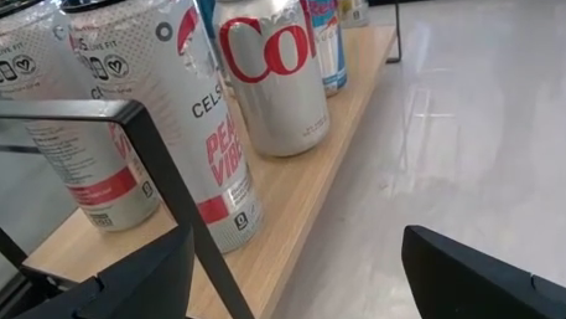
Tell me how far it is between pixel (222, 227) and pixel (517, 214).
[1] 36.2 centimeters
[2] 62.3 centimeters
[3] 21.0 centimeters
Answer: [3] 21.0 centimeters
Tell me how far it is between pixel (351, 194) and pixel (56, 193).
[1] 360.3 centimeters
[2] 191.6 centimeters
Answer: [2] 191.6 centimeters
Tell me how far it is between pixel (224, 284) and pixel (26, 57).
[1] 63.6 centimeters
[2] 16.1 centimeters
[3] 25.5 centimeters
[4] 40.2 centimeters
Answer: [2] 16.1 centimeters
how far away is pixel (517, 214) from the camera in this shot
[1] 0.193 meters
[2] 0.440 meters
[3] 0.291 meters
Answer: [3] 0.291 meters
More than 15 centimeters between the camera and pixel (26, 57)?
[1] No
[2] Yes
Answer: [2] Yes
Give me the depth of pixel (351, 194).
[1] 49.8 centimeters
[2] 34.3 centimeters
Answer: [2] 34.3 centimeters
